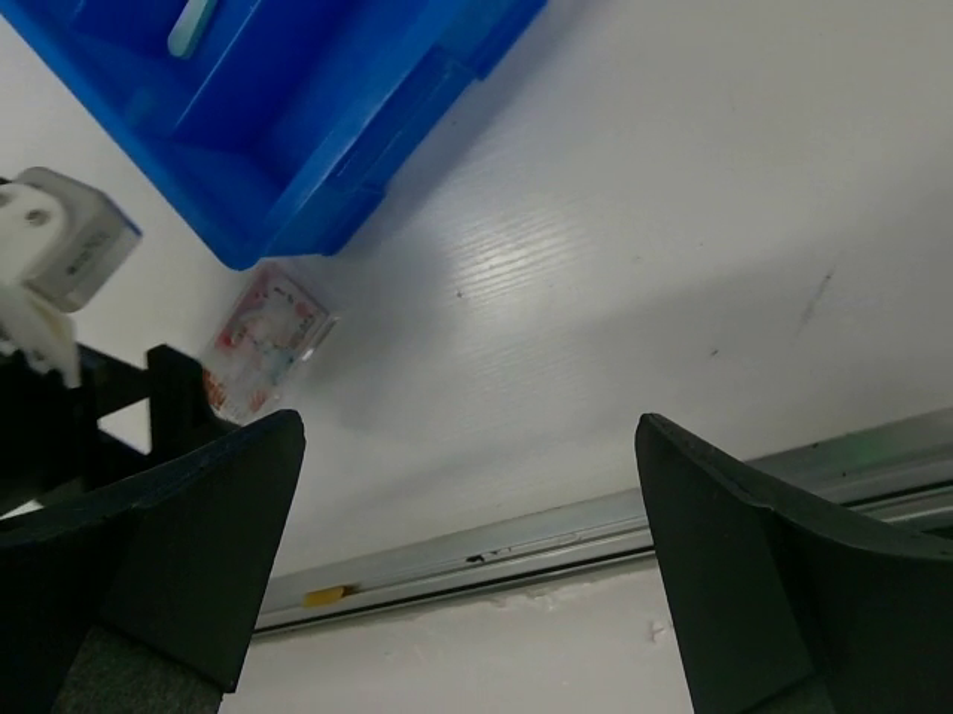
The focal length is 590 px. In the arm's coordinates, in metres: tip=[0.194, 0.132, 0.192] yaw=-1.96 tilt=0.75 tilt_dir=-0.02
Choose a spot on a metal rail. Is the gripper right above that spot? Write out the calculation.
Metal rail: at (596, 519)
Going straight down, the gripper lands at: (589, 331)
Offset right in the picture ≈ 0.007 m
Offset up in the picture ≈ -0.110 m
Picture right, in the arm's axes = (cos(yaw), sin(yaw)) = (cos(-1.96), sin(-1.96)) = (-0.379, -0.925)
Picture up, in the arm's axes = (-sin(yaw), cos(yaw)) = (0.925, -0.379)
Move = offset right · picture right + offset up · picture up = 0.007 · (-0.379, -0.925) + (-0.110) · (0.925, -0.379) = (-0.104, 0.035) m
Goal = tip + move = (0.194, 0.132) + (-0.104, 0.035) = (0.090, 0.167) m
Distance to move = √((-0.104)² + 0.035²) = 0.110 m
Lined up (within 0.02 m)? 0.110 ≥ 0.02, so no
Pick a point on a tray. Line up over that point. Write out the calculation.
Tray: at (344, 119)
Going straight down, the gripper lands at: (589, 331)
Offset right in the picture ≈ -0.093 m
Offset up in the picture ≈ 0.099 m
Picture right, in the arm's axes = (cos(yaw), sin(yaw)) = (cos(-1.96), sin(-1.96)) = (-0.379, -0.925)
Picture up, in the arm's axes = (-sin(yaw), cos(yaw)) = (0.925, -0.379)
Move = offset right · picture right + offset up · picture up = -0.093 · (-0.379, -0.925) + 0.099 · (0.925, -0.379) = (0.127, 0.049) m
Goal = tip + move = (0.194, 0.132) + (0.127, 0.049) = (0.321, 0.181) m
Distance to move = √(0.127² + 0.049²) = 0.136 m
Lined up before the move (within 0.02 m)? 0.136 ≥ 0.02, so no
